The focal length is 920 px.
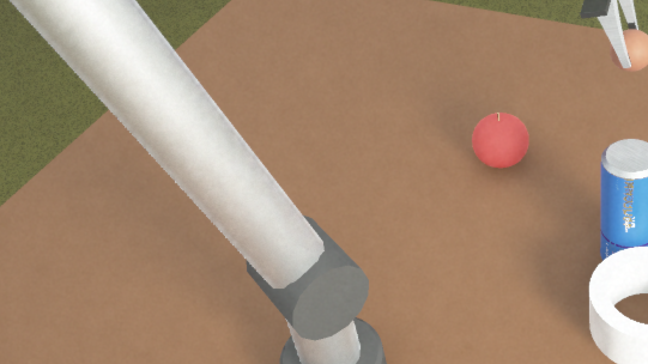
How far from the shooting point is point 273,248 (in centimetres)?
70.1

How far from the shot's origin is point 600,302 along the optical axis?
815 mm

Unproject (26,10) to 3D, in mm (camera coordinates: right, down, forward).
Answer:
(-166, -96, 519)

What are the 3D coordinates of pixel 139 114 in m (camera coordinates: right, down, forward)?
(-0.116, -0.043, 0.582)

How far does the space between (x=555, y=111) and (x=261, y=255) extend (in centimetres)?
52.0

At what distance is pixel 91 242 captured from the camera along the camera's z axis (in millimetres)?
1075

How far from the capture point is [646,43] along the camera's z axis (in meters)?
0.844

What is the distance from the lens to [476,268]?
3.066 ft

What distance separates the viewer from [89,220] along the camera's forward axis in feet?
3.622

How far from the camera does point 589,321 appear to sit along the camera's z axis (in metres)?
0.849

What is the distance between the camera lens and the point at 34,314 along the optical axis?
1008 millimetres

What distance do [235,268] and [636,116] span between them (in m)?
0.490

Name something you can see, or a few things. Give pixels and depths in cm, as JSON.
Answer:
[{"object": "can", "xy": [629, 195], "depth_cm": 81.9}, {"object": "ball", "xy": [635, 50], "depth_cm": 84.2}]
